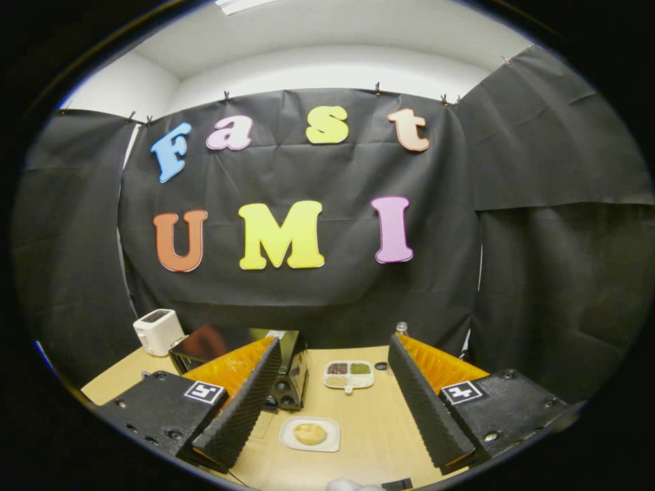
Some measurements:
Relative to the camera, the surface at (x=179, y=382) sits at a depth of 6.1 cm.
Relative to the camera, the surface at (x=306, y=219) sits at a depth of 89.9 cm.
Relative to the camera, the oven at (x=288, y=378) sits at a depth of 42.1 cm.
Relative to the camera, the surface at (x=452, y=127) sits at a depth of 85.9 cm.
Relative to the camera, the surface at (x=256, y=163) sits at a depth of 87.2 cm.
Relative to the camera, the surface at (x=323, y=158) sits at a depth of 88.9 cm.
